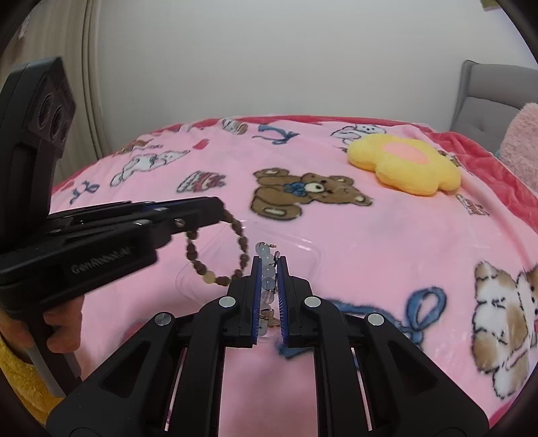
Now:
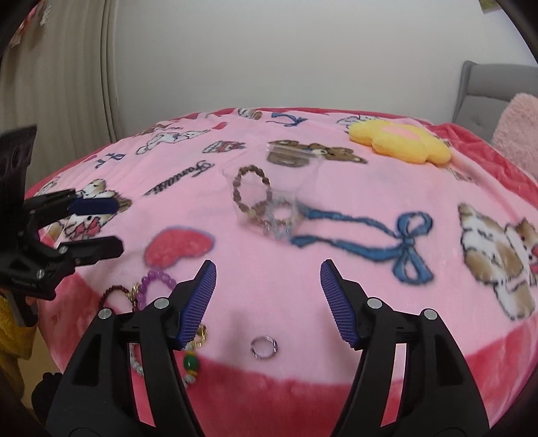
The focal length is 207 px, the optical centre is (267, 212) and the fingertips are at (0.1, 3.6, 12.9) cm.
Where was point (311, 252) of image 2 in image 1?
[302, 367]
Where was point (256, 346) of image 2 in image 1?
out of view
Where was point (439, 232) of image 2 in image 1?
[452, 313]
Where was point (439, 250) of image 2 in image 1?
[448, 338]
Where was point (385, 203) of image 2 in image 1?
[394, 276]
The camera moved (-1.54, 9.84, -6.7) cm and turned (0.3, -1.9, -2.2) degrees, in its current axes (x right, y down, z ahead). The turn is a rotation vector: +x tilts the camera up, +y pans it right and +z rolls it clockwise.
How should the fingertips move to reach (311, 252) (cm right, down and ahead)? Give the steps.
Match in image 1: (302, 367)
Lens distortion: too large to triangulate
Estimated depth: about 21.1 cm
Right of the camera: about 4.6 cm
Down from the camera: about 4.2 cm
Offset = (right, down, depth) - fingertips = (4.6, 4.2, 21.1) - (0.1, 3.6, 12.9) = (4.5, 0.6, 8.2) cm
Between the fingers? no
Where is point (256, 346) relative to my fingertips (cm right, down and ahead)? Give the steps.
Match in image 1: out of view, so can't triangulate
Estimated depth: about 13.6 cm
Right of the camera: about -0.9 cm
Down from the camera: about 10.5 cm
Offset = (right, down, depth) - fingertips = (-0.9, 10.5, 13.6) - (0.1, 3.6, 12.9) = (-1.0, 6.9, 0.7) cm
Between the fingers? no
